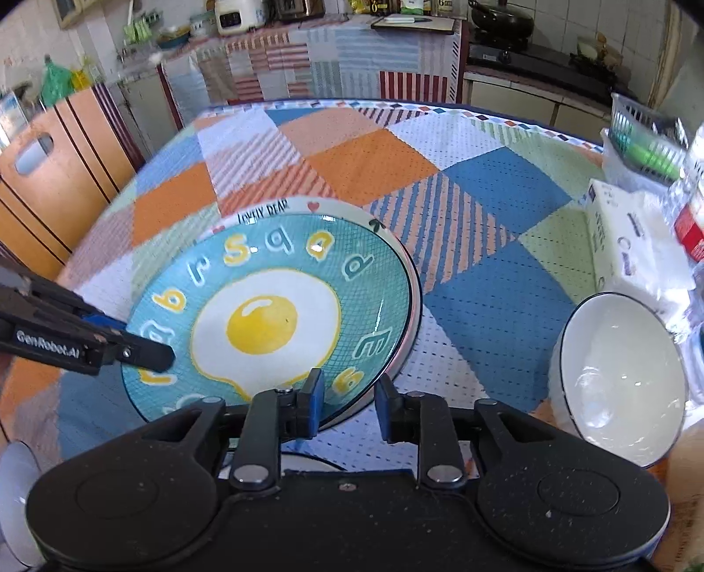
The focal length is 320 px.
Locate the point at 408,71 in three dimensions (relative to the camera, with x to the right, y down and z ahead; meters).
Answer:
(0.224, -0.847, 0.954)

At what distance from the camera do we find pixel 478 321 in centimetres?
24.4

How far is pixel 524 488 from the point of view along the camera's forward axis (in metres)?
0.048

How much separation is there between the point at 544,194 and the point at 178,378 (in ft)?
1.312

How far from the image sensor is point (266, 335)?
0.206 metres

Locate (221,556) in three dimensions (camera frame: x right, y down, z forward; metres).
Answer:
(-0.019, 0.038, 0.036)

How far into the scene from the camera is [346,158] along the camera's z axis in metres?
0.378

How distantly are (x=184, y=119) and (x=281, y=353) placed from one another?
5.689 feet

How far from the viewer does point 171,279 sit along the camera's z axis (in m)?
0.239

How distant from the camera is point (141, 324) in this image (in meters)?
0.212

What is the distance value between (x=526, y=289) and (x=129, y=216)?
1.636ft

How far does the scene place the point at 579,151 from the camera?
0.361m

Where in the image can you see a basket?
(643, 137)

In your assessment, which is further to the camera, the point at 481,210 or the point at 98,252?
the point at 98,252

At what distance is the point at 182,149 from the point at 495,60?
1.087 meters

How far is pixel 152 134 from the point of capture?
149.2cm

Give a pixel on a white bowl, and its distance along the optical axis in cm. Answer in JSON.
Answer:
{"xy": [616, 370], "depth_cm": 17.4}

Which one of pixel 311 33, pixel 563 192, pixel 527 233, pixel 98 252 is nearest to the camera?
pixel 527 233

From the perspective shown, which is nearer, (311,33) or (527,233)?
(527,233)
